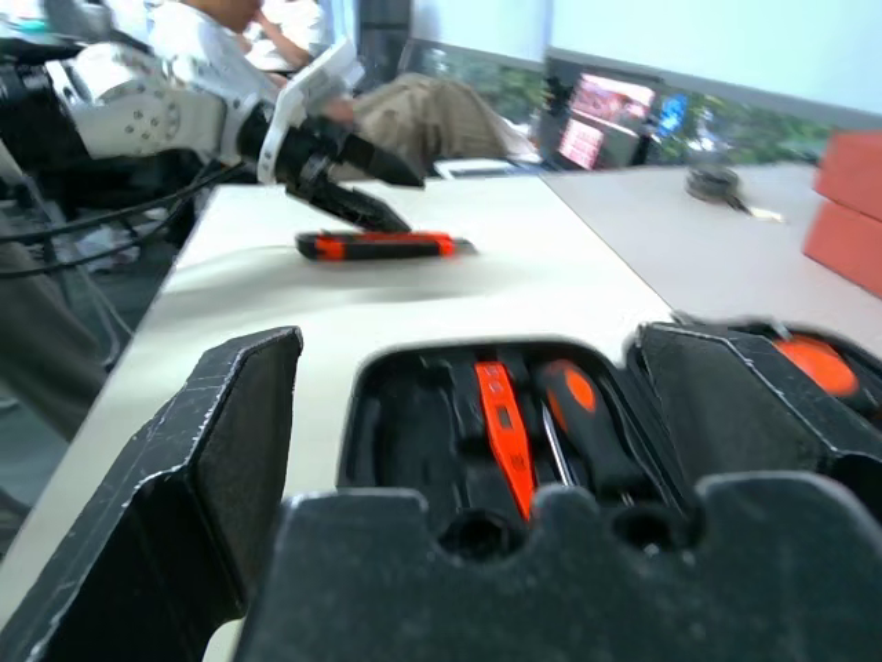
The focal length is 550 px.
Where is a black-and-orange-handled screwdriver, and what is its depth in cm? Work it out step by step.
Position in the image: (573, 399)
Endpoints: (570, 444), (612, 420)
Size in pixels = √((612 - 570)² + (444 - 420)²) = 48 px
Actual size ≈ 2.4 cm
Distance = focal length × actual size / size in pixels = 550 × 2.4 / 48 = 27.5 cm
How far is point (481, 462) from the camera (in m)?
0.25
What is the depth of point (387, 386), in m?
0.29
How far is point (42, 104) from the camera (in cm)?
31.6
